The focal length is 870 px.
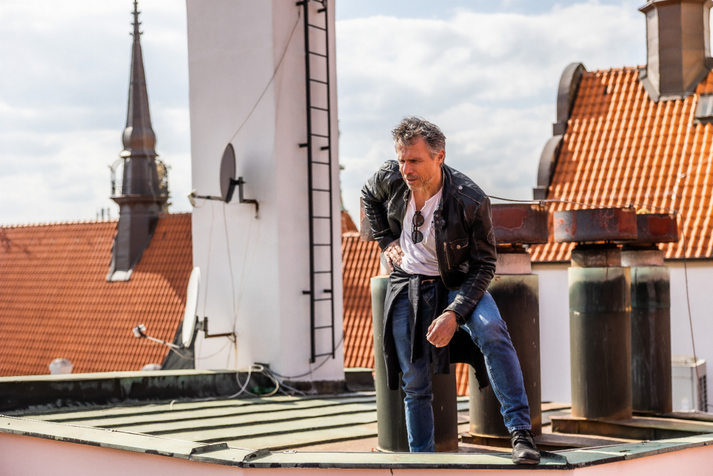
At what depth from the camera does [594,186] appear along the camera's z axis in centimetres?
1859

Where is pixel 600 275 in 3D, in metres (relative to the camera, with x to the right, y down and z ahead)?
(1.79, 0.27, 6.34)

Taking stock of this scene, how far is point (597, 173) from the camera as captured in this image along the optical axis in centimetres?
1884

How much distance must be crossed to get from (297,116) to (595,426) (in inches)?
198

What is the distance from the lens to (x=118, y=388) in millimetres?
7812

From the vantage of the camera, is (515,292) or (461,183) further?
(515,292)

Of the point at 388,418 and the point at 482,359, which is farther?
the point at 388,418

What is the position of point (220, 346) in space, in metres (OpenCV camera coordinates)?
(-1.62, 1.29, 10.26)

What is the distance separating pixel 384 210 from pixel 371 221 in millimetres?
85

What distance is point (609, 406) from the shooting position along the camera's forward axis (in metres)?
6.30

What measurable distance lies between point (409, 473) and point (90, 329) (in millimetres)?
25708

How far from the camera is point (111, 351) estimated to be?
2600 cm

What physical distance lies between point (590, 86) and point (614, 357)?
15808mm

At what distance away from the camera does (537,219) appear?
18.5 ft

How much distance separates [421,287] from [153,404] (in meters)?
4.47

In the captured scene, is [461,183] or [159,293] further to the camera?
[159,293]

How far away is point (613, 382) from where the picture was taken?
20.7 feet

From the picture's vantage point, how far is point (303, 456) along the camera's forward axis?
12.9 feet

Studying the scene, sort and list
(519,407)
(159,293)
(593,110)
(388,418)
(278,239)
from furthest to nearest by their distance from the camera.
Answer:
(159,293) → (593,110) → (278,239) → (388,418) → (519,407)

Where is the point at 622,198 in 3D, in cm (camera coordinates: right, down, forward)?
(554, -83, 1802)

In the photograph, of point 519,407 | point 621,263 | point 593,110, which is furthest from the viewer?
point 593,110

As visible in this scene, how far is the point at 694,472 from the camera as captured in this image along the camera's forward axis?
4438 millimetres

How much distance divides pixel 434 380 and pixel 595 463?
1494mm
